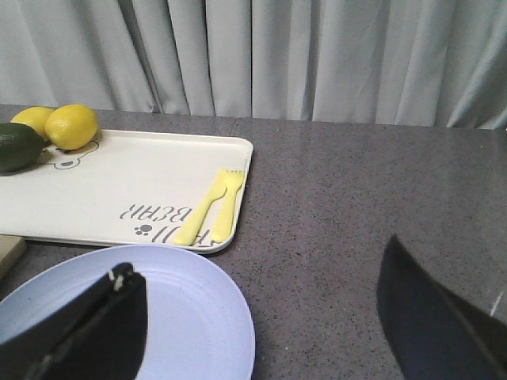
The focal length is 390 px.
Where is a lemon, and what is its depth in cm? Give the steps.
Pixel: (73, 123)
Opposite edges: (53, 144), (89, 108)
Size in pixels = sqrt((89 - 53)^2 + (144 - 108)^2) = 51 px
Physical size ≈ 7.4 cm
Distance from the camera = focal length * physical size / size in pixels = 390 * 7.4 / 51 = 56.6 cm
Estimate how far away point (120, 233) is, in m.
0.45
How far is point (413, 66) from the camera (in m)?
0.64
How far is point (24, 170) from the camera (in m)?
0.56
